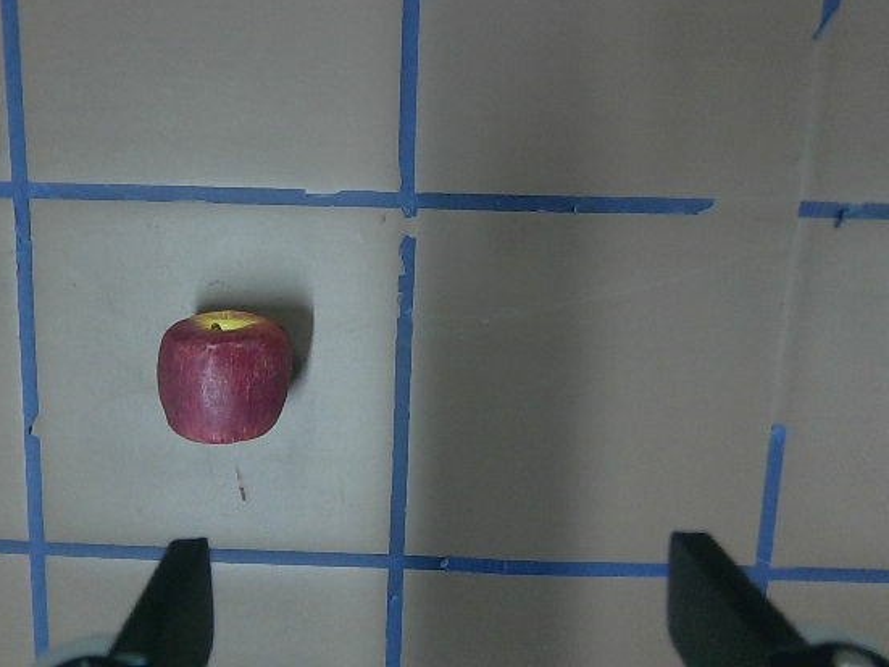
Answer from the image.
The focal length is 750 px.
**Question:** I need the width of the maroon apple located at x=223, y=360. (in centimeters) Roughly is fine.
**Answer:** 7 cm

